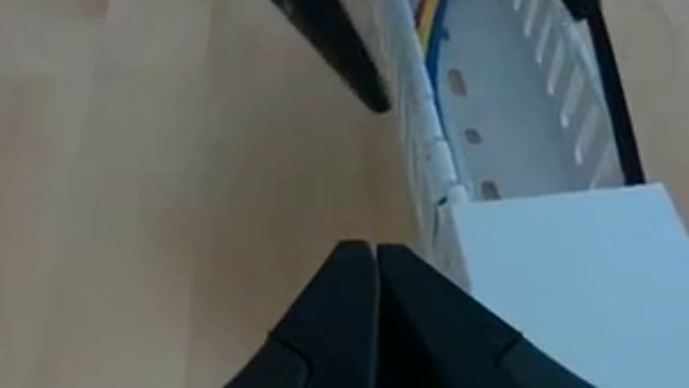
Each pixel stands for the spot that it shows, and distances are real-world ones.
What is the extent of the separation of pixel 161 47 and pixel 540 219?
6.76 inches

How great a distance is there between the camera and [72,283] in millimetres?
224

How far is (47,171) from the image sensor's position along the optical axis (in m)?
0.250

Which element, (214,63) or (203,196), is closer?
(203,196)

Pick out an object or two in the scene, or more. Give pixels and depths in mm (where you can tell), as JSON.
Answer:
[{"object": "white slotted plastic cable duct", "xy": [527, 122]}, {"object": "white lid", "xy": [595, 295], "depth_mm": 160}]

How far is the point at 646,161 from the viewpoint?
247mm

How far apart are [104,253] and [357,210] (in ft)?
0.262

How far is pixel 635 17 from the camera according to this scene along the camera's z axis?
0.945 feet

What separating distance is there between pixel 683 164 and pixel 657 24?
0.067m

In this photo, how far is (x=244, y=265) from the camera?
0.745 ft

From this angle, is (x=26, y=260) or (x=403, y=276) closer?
(x=403, y=276)

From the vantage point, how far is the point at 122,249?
9.10 inches

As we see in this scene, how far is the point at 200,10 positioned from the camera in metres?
0.297

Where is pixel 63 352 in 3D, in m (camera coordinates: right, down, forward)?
(-0.080, 0.045, 0.211)

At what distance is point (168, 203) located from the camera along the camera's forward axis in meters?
0.241

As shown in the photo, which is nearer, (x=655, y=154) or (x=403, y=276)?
(x=403, y=276)

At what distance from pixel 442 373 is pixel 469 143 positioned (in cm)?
18.4

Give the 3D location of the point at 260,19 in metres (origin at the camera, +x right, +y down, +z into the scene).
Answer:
(-0.034, -0.069, 0.293)
